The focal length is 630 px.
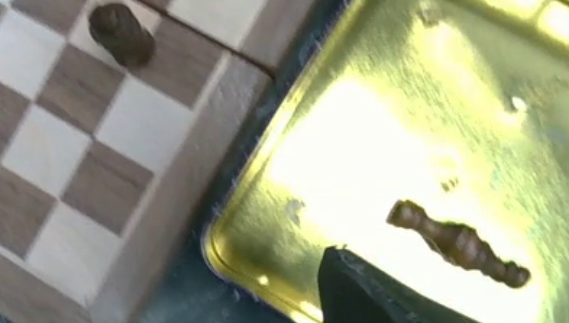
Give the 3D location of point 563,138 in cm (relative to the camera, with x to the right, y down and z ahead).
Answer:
(11.4, -0.9, 28.2)

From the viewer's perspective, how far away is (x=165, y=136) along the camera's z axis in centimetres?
25.5

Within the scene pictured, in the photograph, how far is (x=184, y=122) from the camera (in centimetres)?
25.5

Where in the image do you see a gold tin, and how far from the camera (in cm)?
(464, 122), 28.1 cm

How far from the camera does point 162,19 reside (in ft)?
0.846

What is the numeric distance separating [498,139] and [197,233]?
0.133 m

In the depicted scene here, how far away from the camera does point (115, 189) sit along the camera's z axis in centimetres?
25.2

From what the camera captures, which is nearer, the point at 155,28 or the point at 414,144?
the point at 155,28

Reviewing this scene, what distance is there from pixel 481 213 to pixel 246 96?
0.110 meters

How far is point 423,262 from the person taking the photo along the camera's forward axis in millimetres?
276

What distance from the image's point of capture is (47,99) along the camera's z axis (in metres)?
0.254

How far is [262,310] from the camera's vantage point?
27.7 cm

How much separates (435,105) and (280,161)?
0.069 meters

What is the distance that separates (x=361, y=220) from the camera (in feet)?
0.906

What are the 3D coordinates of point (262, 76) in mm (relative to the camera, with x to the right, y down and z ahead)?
(-10, -34, 258)

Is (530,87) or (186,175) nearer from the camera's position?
(186,175)

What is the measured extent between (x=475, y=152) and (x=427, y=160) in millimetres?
20
